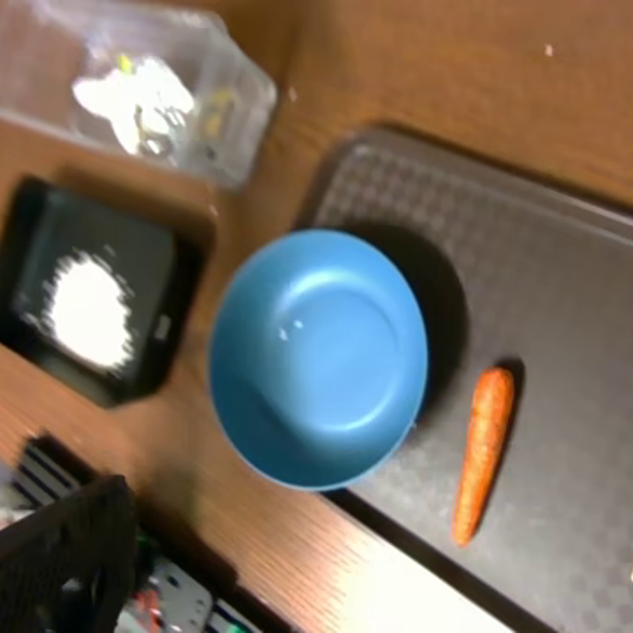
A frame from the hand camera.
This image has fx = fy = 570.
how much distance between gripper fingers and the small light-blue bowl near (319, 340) Around 16.1 inches.
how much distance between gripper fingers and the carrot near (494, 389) Around 12.6 inches.
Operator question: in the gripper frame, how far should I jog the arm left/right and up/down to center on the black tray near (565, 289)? 4.8 inches to the right; 3.4 inches down.
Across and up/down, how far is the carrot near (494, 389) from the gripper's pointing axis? 2.7 inches to the right; 5.8 inches down.
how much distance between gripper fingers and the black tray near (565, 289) Around 13.9 inches.
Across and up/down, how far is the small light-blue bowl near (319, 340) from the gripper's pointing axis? 2.8 inches to the left; 6.2 inches down.
